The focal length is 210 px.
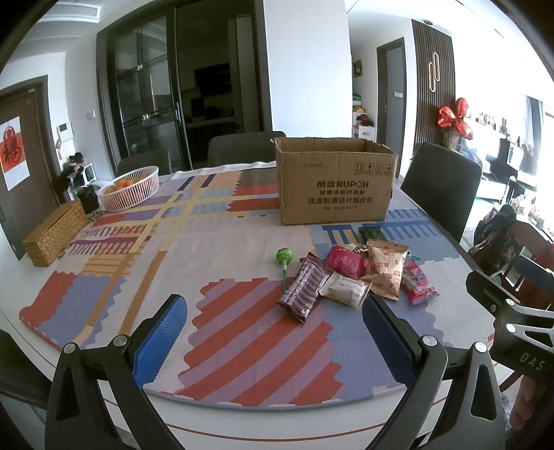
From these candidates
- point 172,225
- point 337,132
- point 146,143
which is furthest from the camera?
point 146,143

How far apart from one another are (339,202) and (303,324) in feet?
0.798

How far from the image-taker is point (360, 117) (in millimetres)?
3197

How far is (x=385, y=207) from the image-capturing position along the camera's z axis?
0.400m

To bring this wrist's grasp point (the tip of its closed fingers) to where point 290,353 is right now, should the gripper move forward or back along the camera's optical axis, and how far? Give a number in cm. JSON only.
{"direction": "forward", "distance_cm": 8.4}

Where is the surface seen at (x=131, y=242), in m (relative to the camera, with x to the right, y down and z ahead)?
(-0.333, 0.017, 0.413)

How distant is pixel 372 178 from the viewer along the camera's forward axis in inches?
14.17

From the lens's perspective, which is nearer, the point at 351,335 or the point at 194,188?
the point at 351,335

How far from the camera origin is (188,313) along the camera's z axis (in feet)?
0.865

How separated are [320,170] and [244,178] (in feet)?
1.213

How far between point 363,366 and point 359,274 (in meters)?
0.133

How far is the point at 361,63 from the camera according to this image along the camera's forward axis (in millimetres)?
2824

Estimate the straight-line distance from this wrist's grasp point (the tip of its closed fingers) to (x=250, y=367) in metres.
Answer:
0.134

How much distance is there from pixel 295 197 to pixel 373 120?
145.84 inches

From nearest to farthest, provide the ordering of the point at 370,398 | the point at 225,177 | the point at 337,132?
the point at 370,398 < the point at 225,177 < the point at 337,132

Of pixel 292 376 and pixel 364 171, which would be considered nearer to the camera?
pixel 292 376

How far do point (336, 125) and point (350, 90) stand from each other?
307mm

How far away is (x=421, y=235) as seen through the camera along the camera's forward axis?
14.48 inches

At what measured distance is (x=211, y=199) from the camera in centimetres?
55.4

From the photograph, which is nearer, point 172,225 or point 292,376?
point 292,376

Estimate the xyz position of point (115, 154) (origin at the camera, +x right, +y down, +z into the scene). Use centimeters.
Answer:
(-150.8, -77.0, 150.0)

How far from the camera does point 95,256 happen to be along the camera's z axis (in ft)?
1.233

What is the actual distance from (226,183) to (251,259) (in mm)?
377

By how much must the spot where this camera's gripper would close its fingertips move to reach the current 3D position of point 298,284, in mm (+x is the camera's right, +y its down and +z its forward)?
(32, 28, 139)

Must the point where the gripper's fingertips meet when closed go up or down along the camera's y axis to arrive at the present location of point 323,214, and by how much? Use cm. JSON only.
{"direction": "up", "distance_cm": 7.7}

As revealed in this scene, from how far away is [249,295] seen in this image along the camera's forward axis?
0.289 meters

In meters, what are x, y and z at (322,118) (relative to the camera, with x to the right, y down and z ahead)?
(0.348, -0.846, 1.353)
